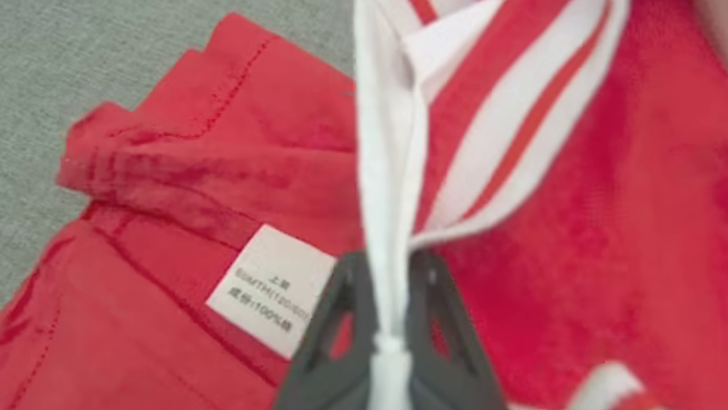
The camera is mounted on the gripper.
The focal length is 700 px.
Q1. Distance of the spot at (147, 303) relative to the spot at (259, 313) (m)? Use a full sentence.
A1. In the real scene, the spot at (259, 313) and the spot at (147, 303) are separated by 0.03 meters, point to point.

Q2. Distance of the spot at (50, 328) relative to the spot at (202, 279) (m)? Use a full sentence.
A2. In the real scene, the spot at (202, 279) and the spot at (50, 328) are separated by 0.04 meters, point to point.

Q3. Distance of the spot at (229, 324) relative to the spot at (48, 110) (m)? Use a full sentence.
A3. In the real scene, the spot at (48, 110) and the spot at (229, 324) are separated by 0.11 meters, point to point.

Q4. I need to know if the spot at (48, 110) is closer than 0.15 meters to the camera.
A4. No.

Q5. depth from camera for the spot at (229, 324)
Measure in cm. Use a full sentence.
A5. Seen from the camera, the spot at (229, 324) lies at a depth of 18 centimeters.

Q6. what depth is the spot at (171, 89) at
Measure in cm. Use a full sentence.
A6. The z-distance from the camera to the spot at (171, 89) is 22 centimeters.

